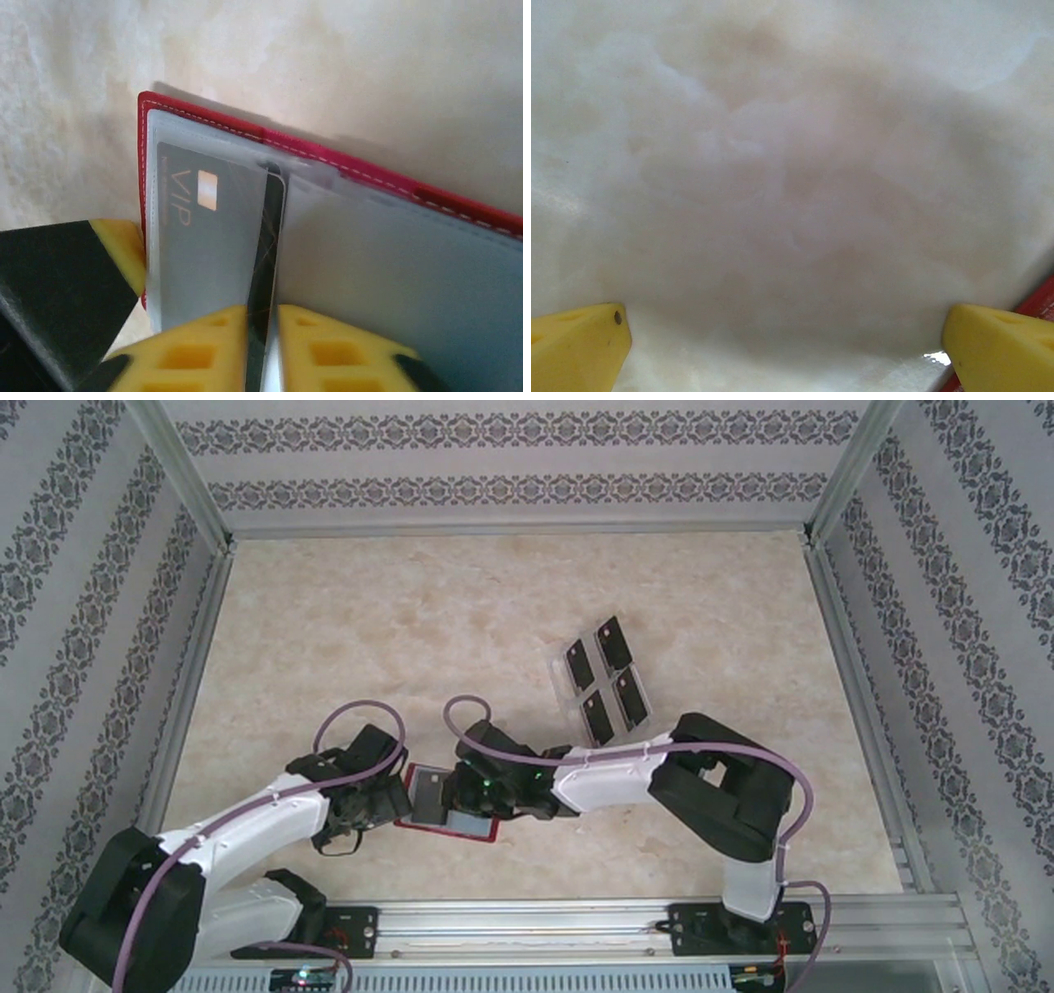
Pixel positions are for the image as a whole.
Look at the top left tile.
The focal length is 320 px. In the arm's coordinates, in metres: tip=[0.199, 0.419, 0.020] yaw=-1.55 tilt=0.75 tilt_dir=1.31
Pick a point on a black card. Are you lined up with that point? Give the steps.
Black card: at (268, 237)
Where the gripper would land, going straight down: (276, 311)
Offset right in the image ≈ -0.004 m
Offset up in the image ≈ 0.023 m
Image right, in the arm's axes = (cos(yaw), sin(yaw)) = (cos(-1.55), sin(-1.55)) = (0.021, -1.000)
Image up, in the arm's axes = (-sin(yaw), cos(yaw)) = (1.000, 0.021)
Move = offset right × image right + offset up × image up = -0.004 × (0.021, -1.000) + 0.023 × (1.000, 0.021) = (0.023, 0.004) m
Goal = tip + move = (0.199, 0.419) + (0.023, 0.004) = (0.222, 0.423) m
Length of the move = √(0.023² + 0.004²) = 0.023 m
Lined up (within 0.02 m)? 0.023 ≥ 0.02, so no
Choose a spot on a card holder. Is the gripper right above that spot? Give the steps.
Card holder: at (368, 173)
Where the gripper would land, going straight down: (276, 311)
Offset right in the image ≈ 0.024 m
Offset up in the image ≈ 0.046 m
Image right, in the arm's axes = (cos(yaw), sin(yaw)) = (cos(-1.55), sin(-1.55)) = (0.021, -1.000)
Image up, in the arm's axes = (-sin(yaw), cos(yaw)) = (1.000, 0.021)
Move = offset right × image right + offset up × image up = 0.024 × (0.021, -1.000) + 0.046 × (1.000, 0.021) = (0.047, -0.023) m
Goal = tip + move = (0.199, 0.419) + (0.047, -0.023) = (0.246, 0.396) m
Length of the move = √(0.047² + (-0.023)²) = 0.052 m
Lined up (within 0.02 m)? 0.052 ≥ 0.02, so no
